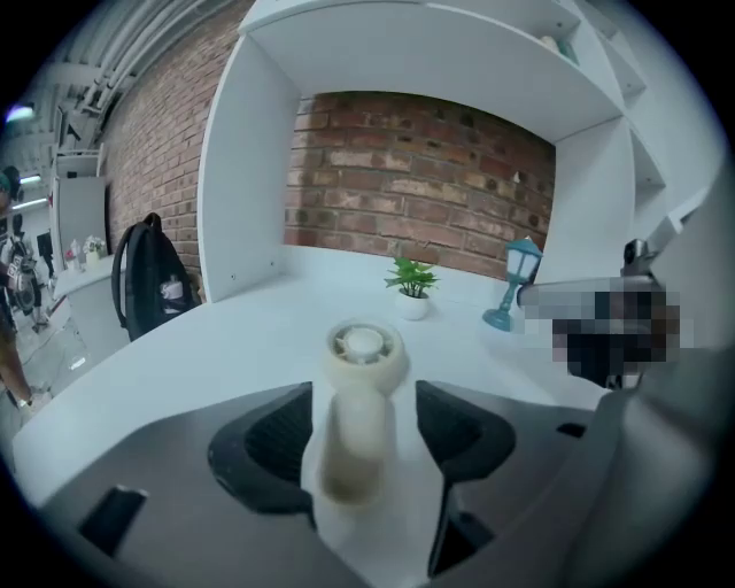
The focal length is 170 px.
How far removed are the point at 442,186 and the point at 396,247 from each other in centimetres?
21.6

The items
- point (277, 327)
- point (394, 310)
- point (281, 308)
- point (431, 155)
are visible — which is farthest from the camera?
point (431, 155)

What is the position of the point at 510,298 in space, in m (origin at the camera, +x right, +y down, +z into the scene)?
(0.309, 0.005, 0.312)

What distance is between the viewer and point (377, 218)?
18.21 inches

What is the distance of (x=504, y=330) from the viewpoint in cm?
30.7

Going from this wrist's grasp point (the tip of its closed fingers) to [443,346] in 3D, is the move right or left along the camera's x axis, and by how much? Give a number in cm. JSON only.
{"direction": "right", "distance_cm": 10.8}

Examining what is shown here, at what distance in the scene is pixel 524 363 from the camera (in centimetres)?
21.2

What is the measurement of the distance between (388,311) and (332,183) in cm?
39.4

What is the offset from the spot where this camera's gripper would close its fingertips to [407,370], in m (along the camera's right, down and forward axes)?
(0.039, 0.035, 0.082)

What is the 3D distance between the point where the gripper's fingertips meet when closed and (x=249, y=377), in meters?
0.134

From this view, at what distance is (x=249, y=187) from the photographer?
272mm

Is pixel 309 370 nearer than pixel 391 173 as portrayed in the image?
Yes

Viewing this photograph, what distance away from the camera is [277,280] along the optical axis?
0.402 m

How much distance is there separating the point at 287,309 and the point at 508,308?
44.7 cm

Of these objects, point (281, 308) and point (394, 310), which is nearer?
point (281, 308)

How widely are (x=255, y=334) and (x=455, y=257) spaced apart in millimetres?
514

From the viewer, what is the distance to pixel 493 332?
297mm

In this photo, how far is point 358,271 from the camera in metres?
0.438

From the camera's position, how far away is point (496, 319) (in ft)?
1.045

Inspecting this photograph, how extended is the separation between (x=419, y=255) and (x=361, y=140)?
369mm

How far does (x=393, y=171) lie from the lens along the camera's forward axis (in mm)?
411

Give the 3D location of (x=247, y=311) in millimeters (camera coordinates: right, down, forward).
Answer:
(-200, 27, 258)

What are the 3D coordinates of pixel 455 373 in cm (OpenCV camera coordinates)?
(10.9, 9.7, 19.1)

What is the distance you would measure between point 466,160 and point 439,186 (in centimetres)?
11.8

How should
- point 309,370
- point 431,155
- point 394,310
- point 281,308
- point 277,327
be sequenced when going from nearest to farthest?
point 309,370 < point 277,327 < point 281,308 < point 394,310 < point 431,155

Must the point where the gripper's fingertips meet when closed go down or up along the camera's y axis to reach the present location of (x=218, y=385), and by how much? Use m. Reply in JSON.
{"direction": "down", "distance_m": 0.034}
